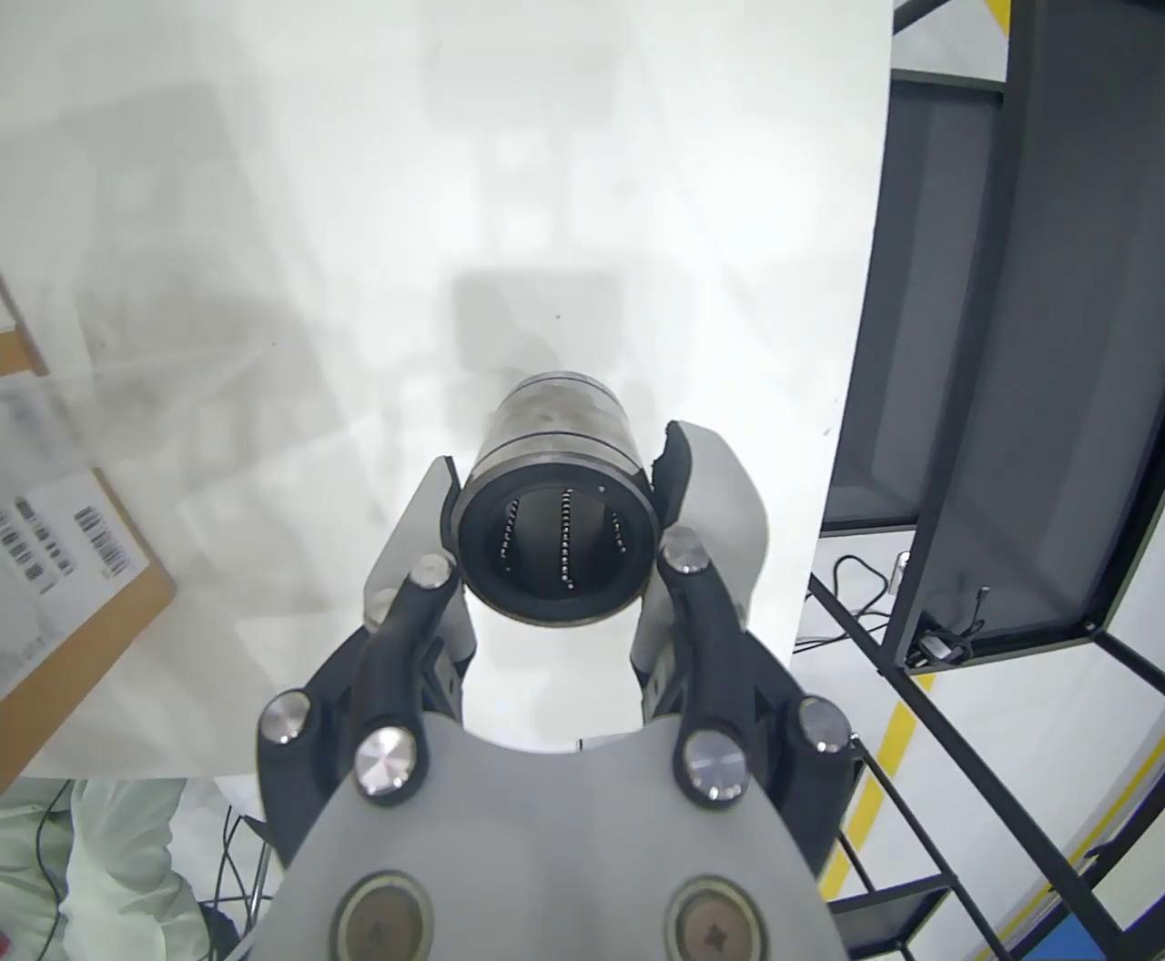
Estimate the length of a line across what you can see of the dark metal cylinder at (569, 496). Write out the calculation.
True span ~ 4.5 cm
Opposite edges: (452, 525), (646, 478)
Apparent span = sqrt((646 - 452)**2 + (525 - 478)**2) = 200 px
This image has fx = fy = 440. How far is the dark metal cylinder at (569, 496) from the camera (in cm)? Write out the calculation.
Distance = focal length * true span / apparent span = 440 * 4.5 / 200 = 9.9 cm
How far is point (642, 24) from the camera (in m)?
0.141
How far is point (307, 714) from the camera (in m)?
0.070
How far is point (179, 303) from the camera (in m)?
0.165
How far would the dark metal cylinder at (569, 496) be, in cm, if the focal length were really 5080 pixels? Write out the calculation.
Distance = focal length * true span / apparent span = 5080 * 4.5 / 200 = 114.3 cm
